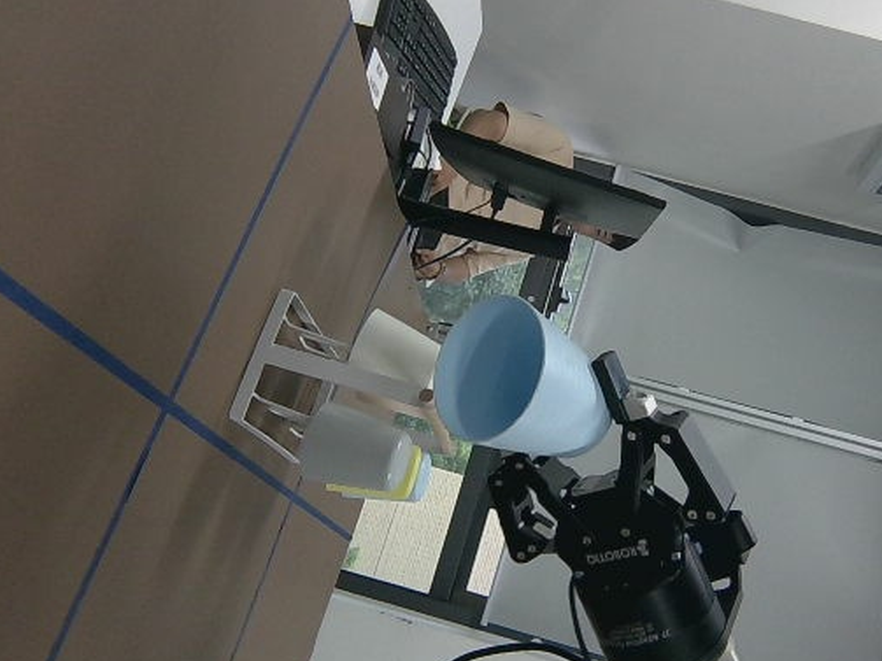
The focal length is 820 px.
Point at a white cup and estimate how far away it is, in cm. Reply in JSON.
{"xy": [516, 388], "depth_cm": 46.9}
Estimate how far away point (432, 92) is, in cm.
142.8
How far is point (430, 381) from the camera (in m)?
0.79
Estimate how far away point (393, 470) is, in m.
0.74
